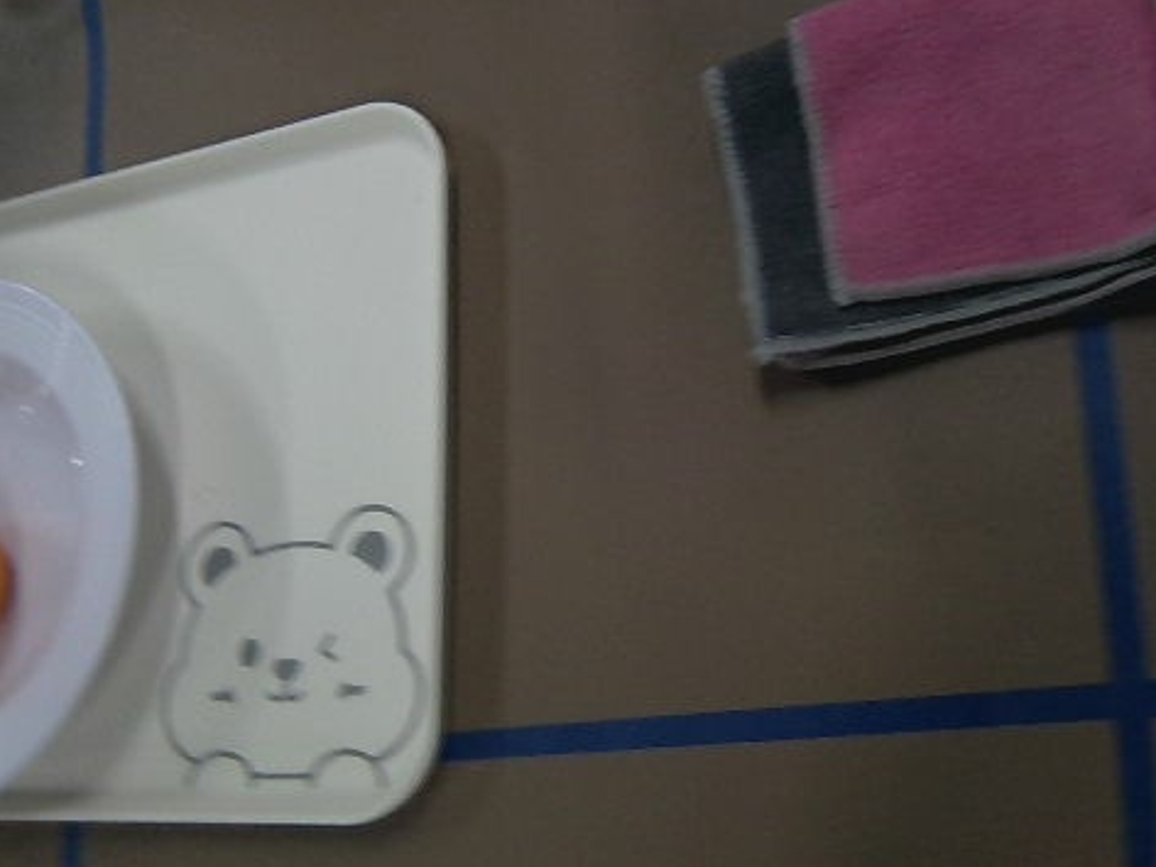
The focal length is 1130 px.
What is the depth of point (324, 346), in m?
0.436
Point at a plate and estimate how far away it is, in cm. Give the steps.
Location: (6, 412)
Edges: (9, 282), (9, 780)
Apparent span = 780 - 282 = 498 px
Physical span ~ 20.0 cm
Distance = focal length * physical span / apparent span = 1130 * 20.0 / 498 = 45.4 cm
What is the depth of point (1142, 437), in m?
0.325
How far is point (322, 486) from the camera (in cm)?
42.6
